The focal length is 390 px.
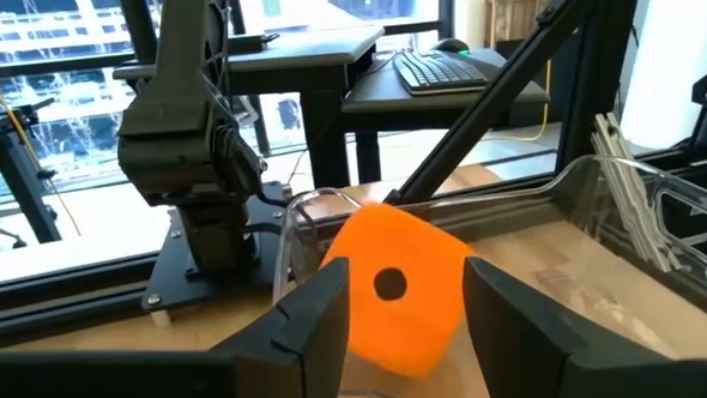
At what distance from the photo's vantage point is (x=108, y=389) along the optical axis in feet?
0.122

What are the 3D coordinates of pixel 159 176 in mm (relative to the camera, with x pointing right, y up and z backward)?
(-141, 16, -286)

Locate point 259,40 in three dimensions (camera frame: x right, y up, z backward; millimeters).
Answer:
(-187, 317, -784)

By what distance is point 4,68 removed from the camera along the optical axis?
234.1 centimetres

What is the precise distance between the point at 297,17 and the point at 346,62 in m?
2.388

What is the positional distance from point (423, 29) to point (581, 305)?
287.3cm

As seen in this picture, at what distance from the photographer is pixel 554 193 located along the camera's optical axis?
1.316 ft

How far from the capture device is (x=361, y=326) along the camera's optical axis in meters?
0.205

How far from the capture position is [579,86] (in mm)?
355

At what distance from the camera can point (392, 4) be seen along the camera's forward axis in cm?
279.7

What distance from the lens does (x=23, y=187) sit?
1.661m

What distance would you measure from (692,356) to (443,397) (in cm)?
17.9

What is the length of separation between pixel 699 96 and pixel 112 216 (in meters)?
2.523

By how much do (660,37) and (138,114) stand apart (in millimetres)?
3169

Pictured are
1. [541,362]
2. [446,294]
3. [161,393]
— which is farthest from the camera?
[446,294]

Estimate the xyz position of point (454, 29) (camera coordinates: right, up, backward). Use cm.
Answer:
(71.7, 119.8, -273.1)

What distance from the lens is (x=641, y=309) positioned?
0.299m

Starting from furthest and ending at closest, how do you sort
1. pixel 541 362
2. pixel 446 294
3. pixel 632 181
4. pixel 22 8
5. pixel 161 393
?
pixel 22 8 → pixel 632 181 → pixel 446 294 → pixel 541 362 → pixel 161 393

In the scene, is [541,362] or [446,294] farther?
[446,294]

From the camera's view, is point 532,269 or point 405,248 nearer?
point 405,248

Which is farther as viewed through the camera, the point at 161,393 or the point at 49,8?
the point at 49,8

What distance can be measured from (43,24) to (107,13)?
0.351 m

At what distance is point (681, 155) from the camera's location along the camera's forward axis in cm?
46.5
